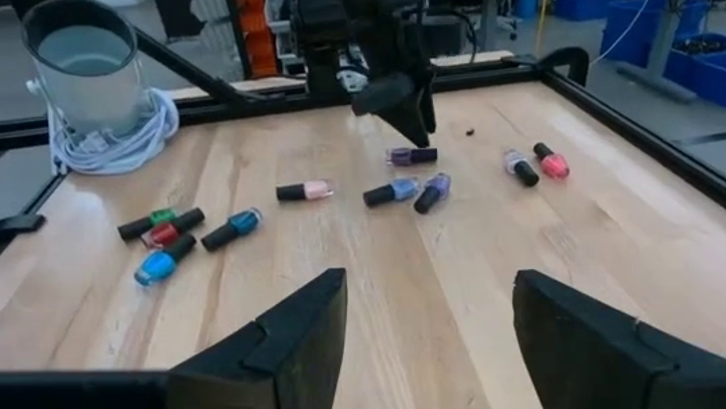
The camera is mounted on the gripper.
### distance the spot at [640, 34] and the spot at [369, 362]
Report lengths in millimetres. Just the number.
3376

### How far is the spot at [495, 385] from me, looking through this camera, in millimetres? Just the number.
280

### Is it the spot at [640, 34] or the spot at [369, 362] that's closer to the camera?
spot at [369, 362]

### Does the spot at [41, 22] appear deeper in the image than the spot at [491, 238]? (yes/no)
Yes.

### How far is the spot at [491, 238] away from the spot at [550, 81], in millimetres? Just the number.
421

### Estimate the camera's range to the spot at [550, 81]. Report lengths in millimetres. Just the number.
699

